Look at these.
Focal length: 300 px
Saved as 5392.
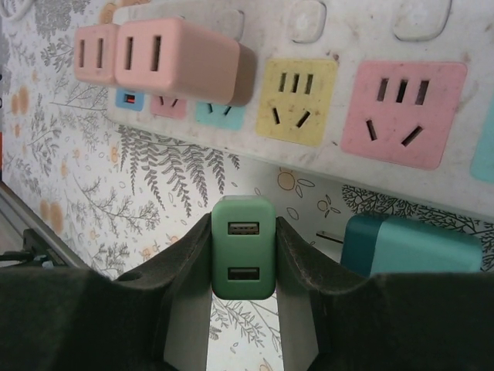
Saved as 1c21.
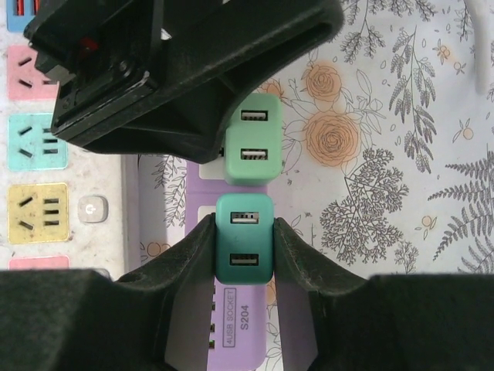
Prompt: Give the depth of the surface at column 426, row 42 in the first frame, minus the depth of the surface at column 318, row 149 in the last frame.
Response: -121 millimetres

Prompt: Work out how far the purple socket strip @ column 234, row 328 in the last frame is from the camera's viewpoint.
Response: ~175 millimetres

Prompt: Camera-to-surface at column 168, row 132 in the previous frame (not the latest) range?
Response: ~180 millimetres

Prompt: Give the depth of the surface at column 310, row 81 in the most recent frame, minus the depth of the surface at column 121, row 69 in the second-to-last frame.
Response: 97 millimetres

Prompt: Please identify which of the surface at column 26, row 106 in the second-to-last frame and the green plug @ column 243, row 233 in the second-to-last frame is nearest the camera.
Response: The green plug @ column 243, row 233 in the second-to-last frame

